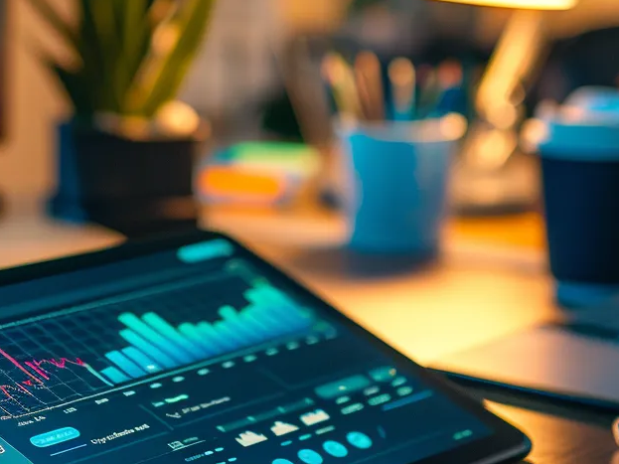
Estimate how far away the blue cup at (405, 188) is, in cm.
137.4
